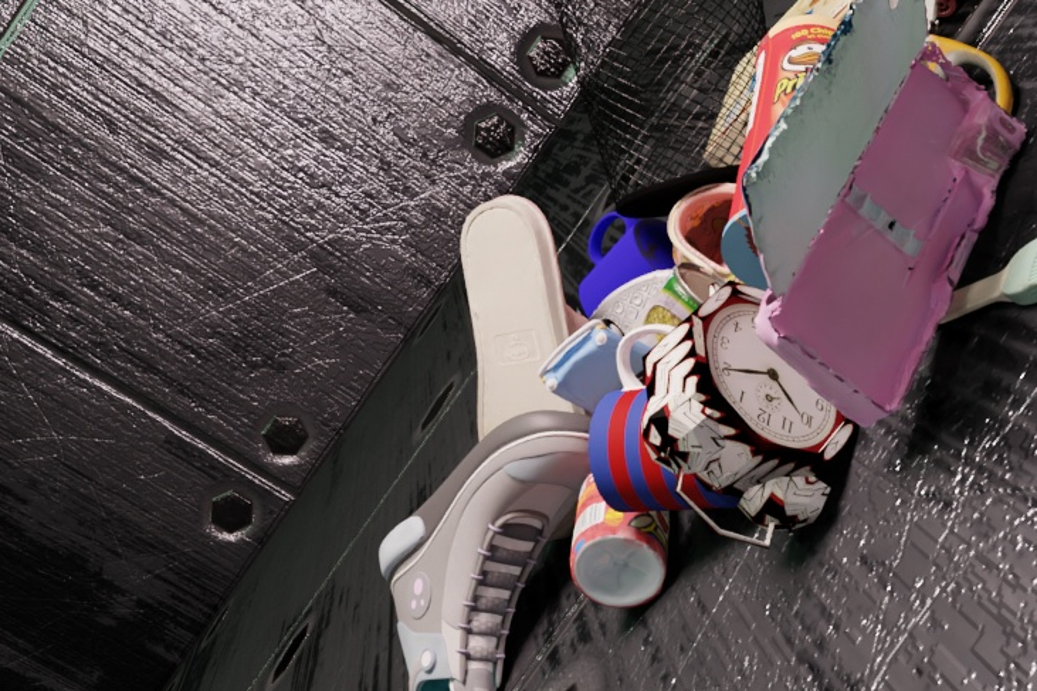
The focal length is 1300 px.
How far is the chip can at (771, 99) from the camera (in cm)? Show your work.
Edges: (807, 13), (734, 276)
Actual size across the view ≈ 19.5 cm
Size in the image = √((807 - 734)² + (276 - 13)²) = 273 px
Distance from the camera = focal length · actual size / size in the image = 1300 · 19.5 / 273 = 92.9 cm
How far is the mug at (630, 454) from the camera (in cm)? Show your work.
Edges: (613, 390), (714, 509)
Actual size across the view ≈ 9.3 cm
Size in the image = √((714 - 613)² + (509 - 390)²) = 156 px
Distance from the camera = focal length · actual size / size in the image = 1300 · 9.3 / 156 = 77.5 cm
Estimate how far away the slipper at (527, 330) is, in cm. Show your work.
Edges: (509, 193), (531, 413)
Actual size across the view ≈ 17.4 cm
Size in the image = √((531 - 509)² + (413 - 193)²) = 221 px
Distance from the camera = focal length · actual size / size in the image = 1300 · 17.4 / 221 = 102.4 cm
